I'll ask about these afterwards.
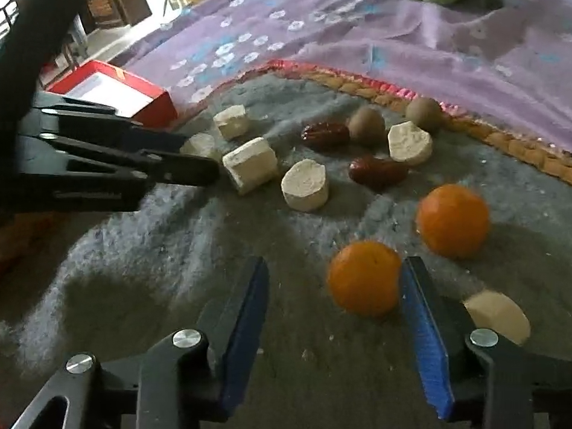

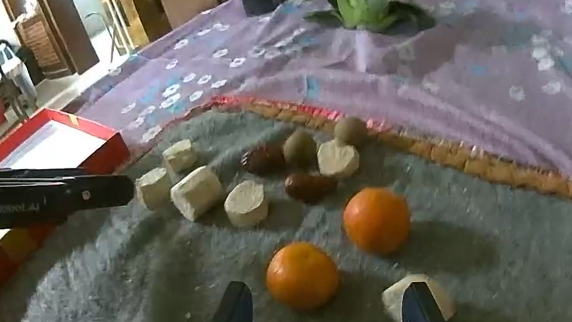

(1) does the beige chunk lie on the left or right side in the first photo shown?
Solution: right
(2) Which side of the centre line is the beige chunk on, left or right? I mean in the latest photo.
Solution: left
